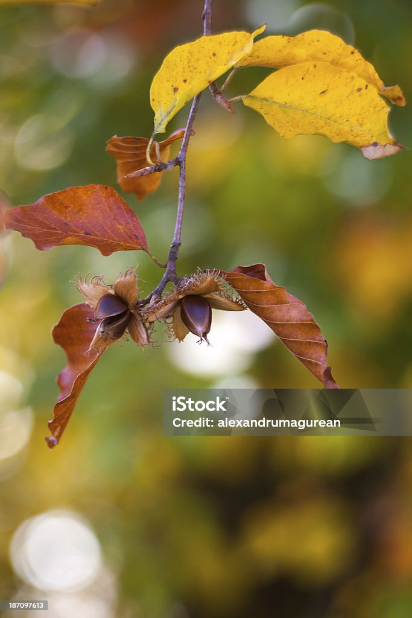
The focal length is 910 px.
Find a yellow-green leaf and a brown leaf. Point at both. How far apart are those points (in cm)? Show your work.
Yellow-green leaf: at (316, 52), depth ≈ 28.6 cm
Brown leaf: at (76, 363), depth ≈ 31.8 cm
Gap in the image plane ≈ 12.8 cm
Depth gap = 31.8 − 28.6 = 3.2 cm
Distance = √(gap in the image plane² + depth gap²) = √(12.8² + 3.2²) = 13.2 cm
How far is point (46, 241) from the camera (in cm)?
27.9
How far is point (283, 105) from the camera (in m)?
0.299
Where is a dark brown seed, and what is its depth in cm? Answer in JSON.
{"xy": [196, 315], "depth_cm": 27.9}
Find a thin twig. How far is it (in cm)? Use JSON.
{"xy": [154, 169], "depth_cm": 28.6}
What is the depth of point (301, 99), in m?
0.295
